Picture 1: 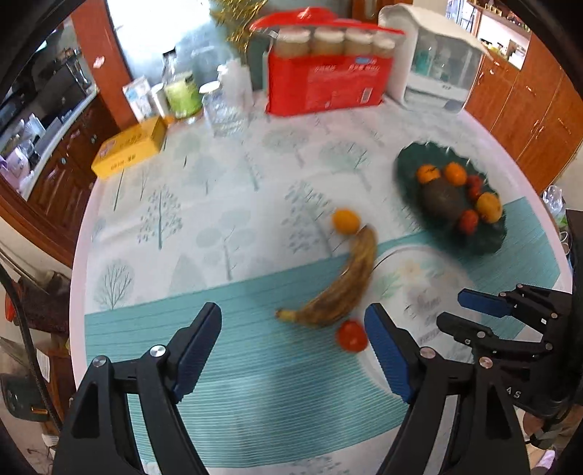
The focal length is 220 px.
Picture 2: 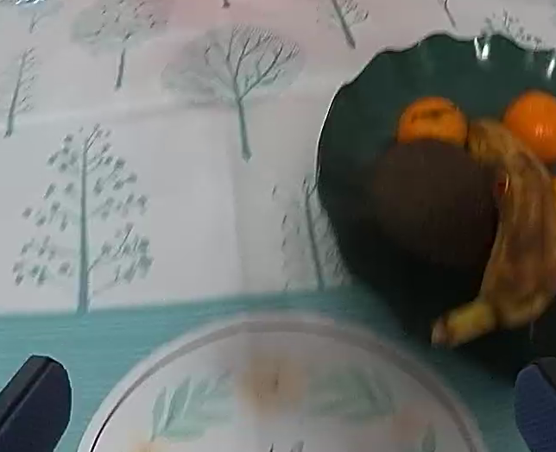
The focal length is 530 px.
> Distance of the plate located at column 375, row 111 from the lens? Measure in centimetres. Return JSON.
{"value_cm": 31.2}
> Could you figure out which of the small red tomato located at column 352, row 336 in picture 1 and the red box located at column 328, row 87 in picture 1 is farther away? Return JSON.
{"value": "red box"}
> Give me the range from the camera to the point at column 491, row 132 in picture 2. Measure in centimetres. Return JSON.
{"value_cm": 27.7}
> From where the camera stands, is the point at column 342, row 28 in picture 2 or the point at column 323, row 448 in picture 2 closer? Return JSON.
{"value": "point at column 323, row 448 in picture 2"}
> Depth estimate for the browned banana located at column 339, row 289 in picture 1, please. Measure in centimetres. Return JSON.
{"value_cm": 22.5}
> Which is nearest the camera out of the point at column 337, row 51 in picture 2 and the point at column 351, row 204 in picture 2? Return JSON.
{"value": "point at column 351, row 204 in picture 2"}
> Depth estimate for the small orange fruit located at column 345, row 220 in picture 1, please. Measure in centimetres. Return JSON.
{"value_cm": 26.9}
